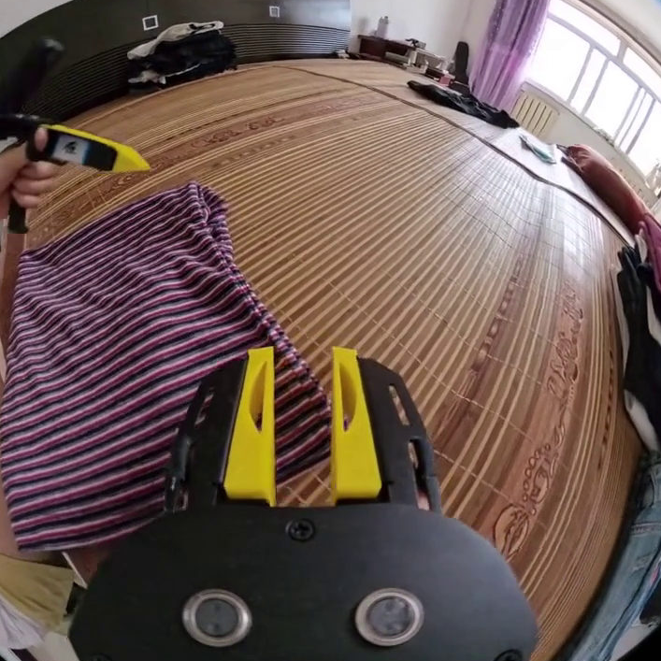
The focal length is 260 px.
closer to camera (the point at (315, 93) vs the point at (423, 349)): the point at (423, 349)
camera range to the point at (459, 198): 0.556 m
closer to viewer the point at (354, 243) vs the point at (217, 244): the point at (217, 244)
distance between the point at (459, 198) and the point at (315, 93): 0.814 m
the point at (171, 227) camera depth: 0.359 m
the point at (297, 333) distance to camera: 0.331 m
